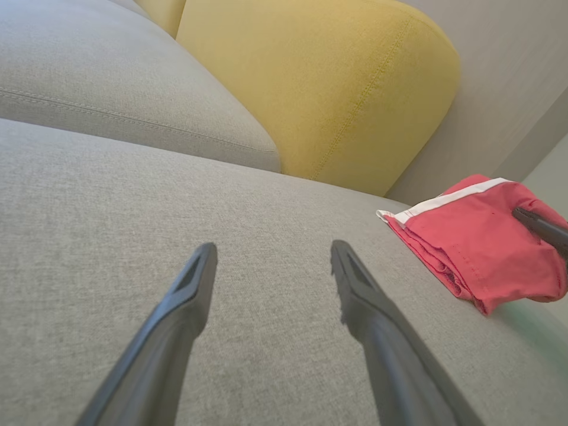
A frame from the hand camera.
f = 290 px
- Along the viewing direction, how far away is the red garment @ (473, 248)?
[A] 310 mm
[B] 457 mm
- A
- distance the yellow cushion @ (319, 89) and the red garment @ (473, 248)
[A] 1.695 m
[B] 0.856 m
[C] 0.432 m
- C
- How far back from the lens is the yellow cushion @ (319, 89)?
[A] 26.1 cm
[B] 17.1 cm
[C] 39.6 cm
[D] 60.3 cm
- D
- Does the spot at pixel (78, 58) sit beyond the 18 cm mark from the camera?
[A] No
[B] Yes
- B
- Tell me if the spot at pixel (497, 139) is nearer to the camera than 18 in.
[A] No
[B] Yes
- A
